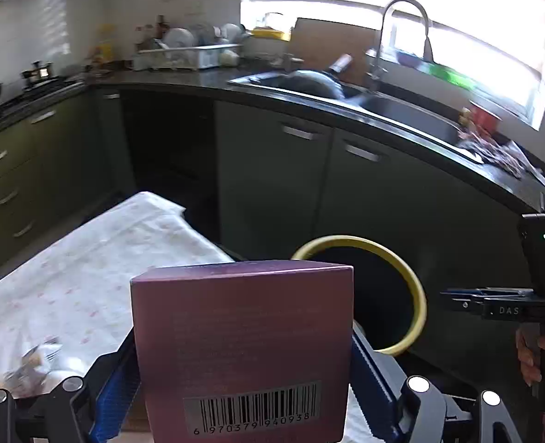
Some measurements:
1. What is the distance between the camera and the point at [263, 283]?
9 cm.
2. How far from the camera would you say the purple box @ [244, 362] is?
8 cm from the camera.
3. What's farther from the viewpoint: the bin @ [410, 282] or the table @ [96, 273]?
The bin is further away.
